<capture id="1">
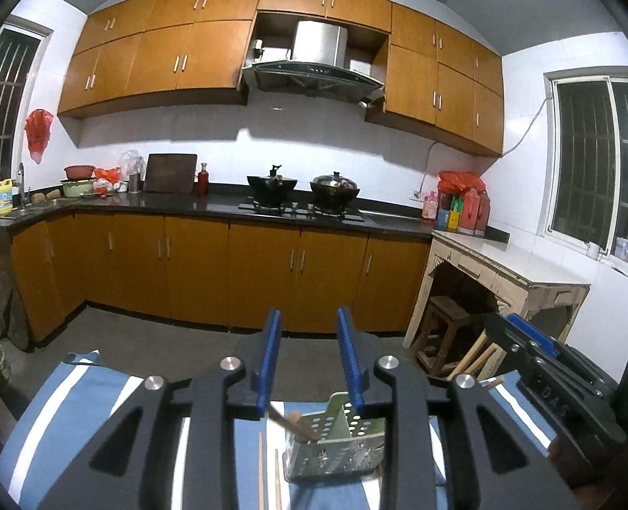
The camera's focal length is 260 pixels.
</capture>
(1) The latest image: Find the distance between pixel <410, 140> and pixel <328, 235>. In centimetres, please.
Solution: 116 cm
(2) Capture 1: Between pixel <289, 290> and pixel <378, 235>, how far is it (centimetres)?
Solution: 59 cm
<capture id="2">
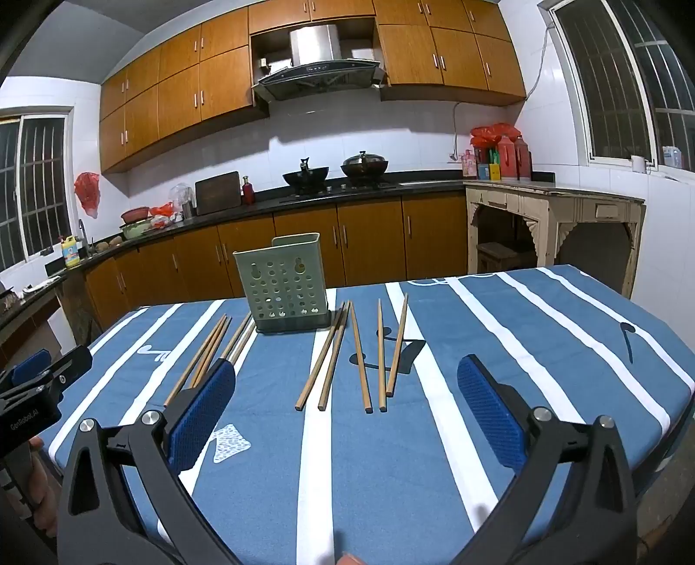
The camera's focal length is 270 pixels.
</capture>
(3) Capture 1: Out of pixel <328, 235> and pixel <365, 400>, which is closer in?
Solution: pixel <365, 400>
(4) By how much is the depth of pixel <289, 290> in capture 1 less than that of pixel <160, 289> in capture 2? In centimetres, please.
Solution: 24 cm
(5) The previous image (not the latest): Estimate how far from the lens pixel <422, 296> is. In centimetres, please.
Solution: 146 cm
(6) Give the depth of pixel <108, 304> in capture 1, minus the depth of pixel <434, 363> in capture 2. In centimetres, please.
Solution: 102 cm
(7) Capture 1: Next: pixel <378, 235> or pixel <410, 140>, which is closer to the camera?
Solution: pixel <378, 235>
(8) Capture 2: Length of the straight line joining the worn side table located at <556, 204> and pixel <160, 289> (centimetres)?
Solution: 238 cm
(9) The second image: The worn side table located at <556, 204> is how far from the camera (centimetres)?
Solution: 69 cm
